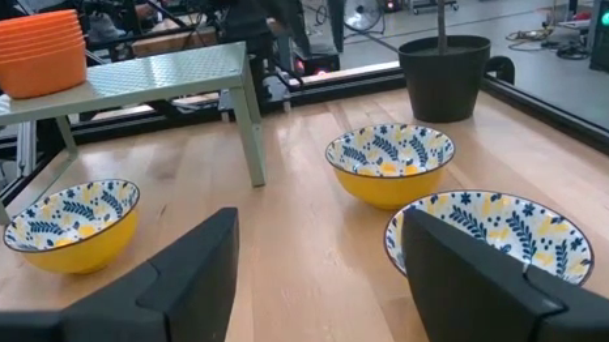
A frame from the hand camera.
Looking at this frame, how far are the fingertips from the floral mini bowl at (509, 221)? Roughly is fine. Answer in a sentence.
Distance is 11 inches.
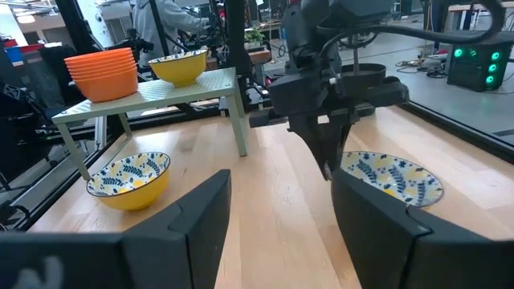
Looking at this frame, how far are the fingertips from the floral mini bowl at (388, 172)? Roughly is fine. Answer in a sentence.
Distance is 11 inches.
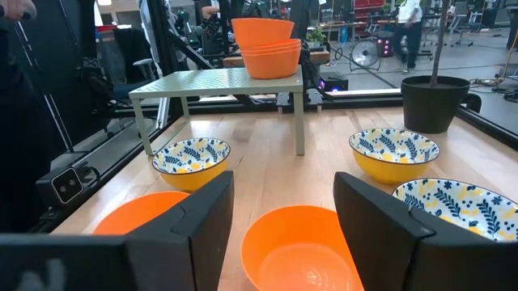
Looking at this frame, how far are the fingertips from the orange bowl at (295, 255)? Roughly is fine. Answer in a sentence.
Distance is 8 inches.
